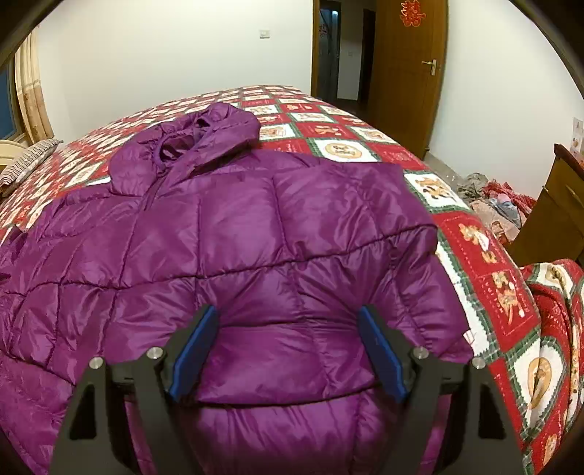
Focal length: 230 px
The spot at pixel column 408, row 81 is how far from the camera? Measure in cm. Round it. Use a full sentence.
The spot at pixel column 408, row 81 is at a depth of 123 centimeters.
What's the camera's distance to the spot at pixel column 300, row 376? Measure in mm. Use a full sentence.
Measured from the camera, the spot at pixel column 300, row 376 is 93 millimeters away.
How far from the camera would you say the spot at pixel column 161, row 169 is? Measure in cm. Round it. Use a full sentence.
The range from the camera to the spot at pixel column 161, row 169 is 24 centimeters.
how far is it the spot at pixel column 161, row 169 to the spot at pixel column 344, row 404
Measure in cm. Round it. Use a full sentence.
The distance separating the spot at pixel column 161, row 169 and the spot at pixel column 344, row 404 is roughly 30 centimeters.
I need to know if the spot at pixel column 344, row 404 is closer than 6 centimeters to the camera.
No
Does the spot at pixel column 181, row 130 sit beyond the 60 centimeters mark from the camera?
No
